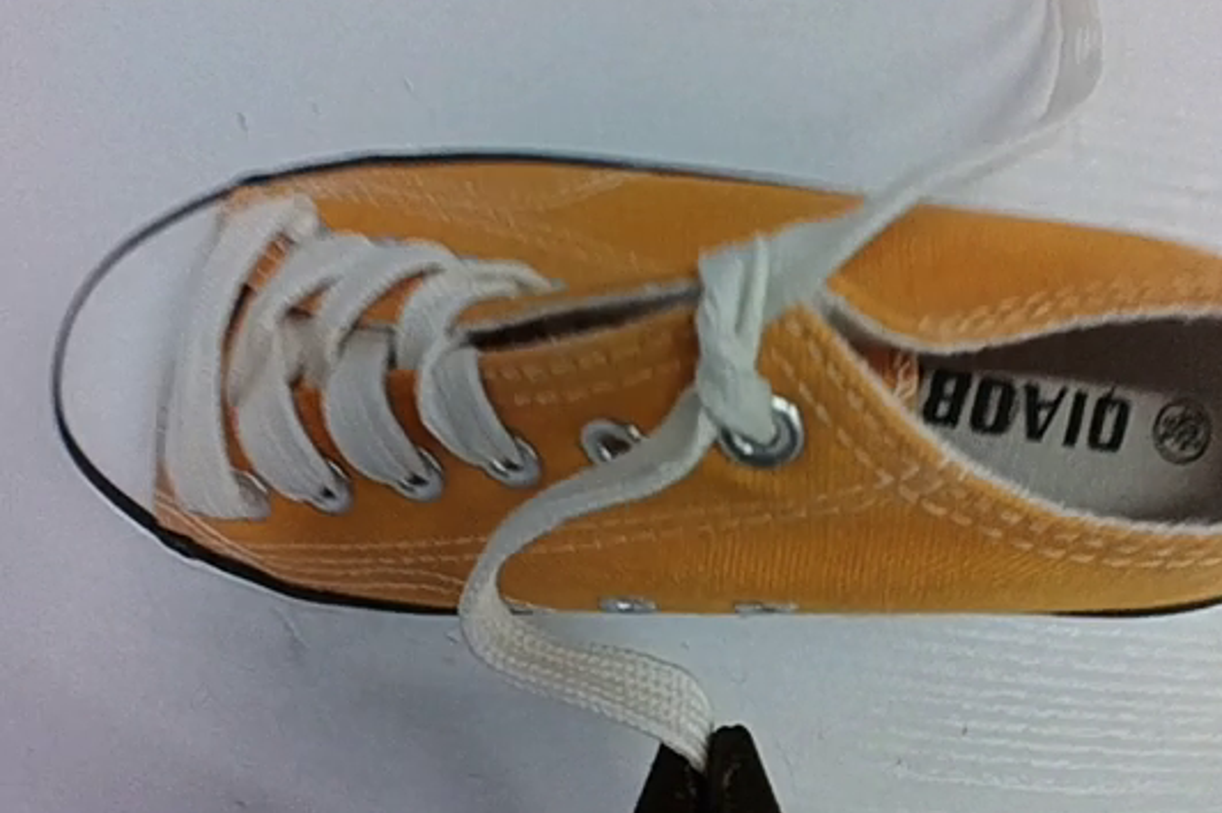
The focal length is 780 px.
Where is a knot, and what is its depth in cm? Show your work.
Position in the image: (731, 391)
Edge pixels: (730, 249), (735, 433)
Apparent size = √((735 - 730)² + (433 - 249)²) = 184 px
Actual size ≈ 1.8 cm
Depth = focal length · actual size / apparent size = 780 · 1.8 / 184 = 7.6 cm
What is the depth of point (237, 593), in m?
0.15
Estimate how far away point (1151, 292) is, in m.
0.09
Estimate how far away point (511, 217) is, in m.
0.12
